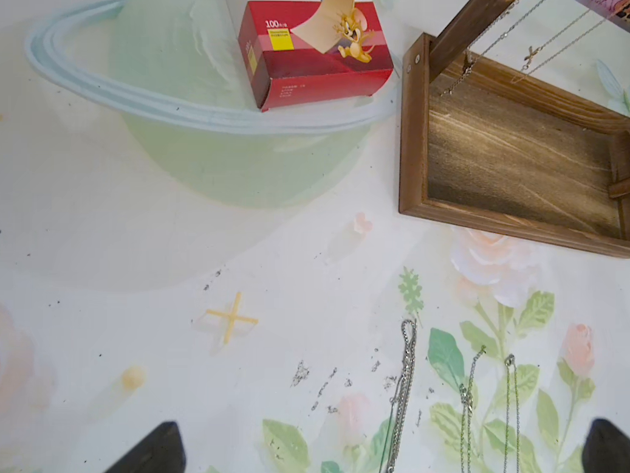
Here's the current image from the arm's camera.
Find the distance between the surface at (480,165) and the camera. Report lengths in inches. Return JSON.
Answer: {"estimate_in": 14.8}
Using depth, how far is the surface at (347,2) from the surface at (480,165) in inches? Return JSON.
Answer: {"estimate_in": 7.3}
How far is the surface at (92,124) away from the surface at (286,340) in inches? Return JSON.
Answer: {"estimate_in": 7.3}
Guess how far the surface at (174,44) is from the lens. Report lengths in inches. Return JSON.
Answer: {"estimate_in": 12.5}
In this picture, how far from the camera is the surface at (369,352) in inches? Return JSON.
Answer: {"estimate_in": 12.4}
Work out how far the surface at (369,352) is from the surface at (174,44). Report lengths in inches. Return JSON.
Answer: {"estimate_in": 10.2}
